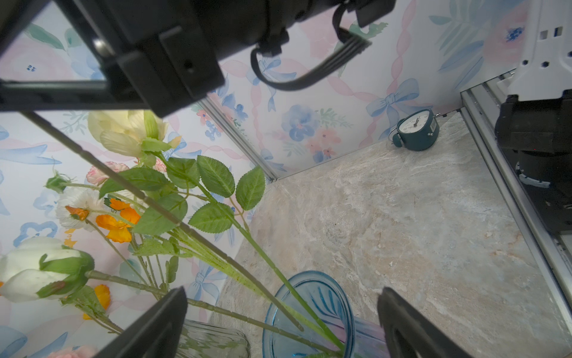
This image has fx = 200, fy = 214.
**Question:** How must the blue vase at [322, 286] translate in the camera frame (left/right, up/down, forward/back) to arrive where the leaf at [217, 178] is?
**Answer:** 12 centimetres left, then 11 centimetres up, then 2 centimetres forward

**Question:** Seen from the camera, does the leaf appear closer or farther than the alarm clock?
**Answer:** closer

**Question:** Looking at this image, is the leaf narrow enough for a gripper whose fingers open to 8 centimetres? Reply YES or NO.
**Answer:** YES

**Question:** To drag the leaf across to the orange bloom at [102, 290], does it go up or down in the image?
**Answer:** down

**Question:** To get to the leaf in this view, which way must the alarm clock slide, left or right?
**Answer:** left

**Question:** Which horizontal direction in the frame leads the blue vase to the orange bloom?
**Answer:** left

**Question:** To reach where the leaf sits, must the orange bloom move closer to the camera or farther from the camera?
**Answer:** closer

